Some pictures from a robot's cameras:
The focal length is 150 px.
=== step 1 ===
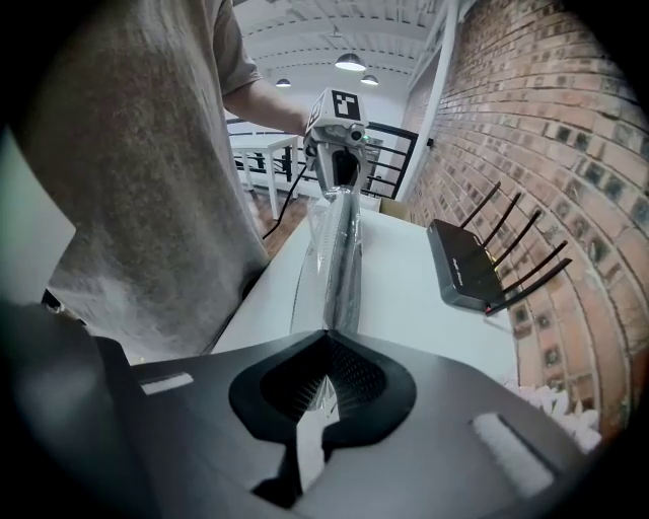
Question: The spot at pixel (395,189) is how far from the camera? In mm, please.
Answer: 1563

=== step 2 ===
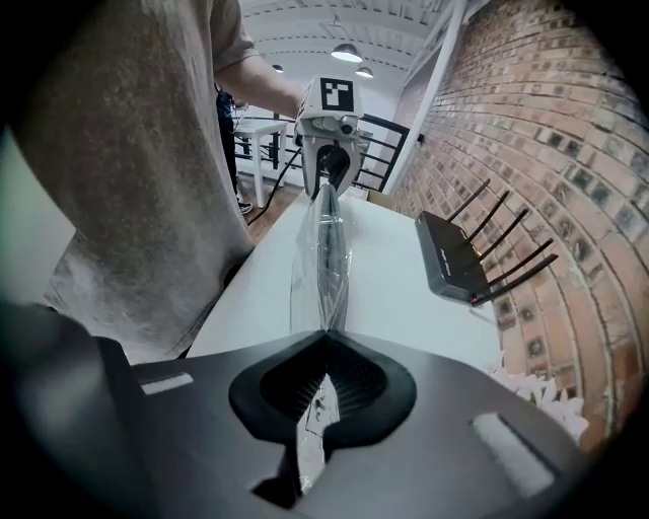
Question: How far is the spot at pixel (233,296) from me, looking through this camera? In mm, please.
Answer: 210

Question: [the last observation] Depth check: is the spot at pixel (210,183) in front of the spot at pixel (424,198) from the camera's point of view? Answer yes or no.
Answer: yes

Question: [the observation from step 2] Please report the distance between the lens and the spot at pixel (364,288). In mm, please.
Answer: 260

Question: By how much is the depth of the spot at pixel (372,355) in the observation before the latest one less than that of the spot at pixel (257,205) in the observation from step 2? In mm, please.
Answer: 1455

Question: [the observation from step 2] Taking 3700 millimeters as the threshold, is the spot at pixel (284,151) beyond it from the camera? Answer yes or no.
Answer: no

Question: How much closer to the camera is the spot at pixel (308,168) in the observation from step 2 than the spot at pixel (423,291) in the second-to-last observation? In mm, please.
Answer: 64

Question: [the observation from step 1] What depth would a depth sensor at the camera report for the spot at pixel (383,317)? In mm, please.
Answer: 242

